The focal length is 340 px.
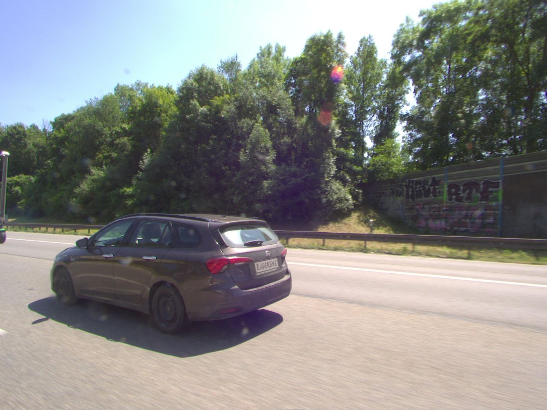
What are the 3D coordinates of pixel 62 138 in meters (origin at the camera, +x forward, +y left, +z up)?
(53.56, 32.09, 9.73)

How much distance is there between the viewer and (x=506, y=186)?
17.9 metres

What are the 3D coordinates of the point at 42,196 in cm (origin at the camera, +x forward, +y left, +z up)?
(5194, 3392, 122)

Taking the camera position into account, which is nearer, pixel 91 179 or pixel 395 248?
pixel 395 248

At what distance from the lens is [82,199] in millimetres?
39803

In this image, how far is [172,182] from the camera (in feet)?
105

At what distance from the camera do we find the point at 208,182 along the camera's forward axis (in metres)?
28.4

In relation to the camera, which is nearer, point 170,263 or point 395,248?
point 170,263

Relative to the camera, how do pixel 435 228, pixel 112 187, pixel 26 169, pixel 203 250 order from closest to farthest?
1. pixel 203 250
2. pixel 435 228
3. pixel 112 187
4. pixel 26 169

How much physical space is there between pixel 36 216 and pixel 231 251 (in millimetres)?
57762

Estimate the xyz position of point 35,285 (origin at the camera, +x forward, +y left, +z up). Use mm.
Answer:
(7356, 4981, -1632)

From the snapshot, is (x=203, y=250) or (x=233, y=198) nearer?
(x=203, y=250)

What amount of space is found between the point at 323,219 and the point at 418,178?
775 cm

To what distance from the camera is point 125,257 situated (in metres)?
4.79

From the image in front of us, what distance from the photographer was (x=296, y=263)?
486 cm

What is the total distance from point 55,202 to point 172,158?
62.2 ft

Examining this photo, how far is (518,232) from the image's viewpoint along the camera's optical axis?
17093mm

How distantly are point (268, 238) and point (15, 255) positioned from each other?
12.4 meters

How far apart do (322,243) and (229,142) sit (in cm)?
1644

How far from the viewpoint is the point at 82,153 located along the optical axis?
162 feet

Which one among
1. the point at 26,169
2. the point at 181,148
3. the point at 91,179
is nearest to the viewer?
the point at 181,148

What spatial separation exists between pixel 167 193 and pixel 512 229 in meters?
27.8

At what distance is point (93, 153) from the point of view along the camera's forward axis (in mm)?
47357
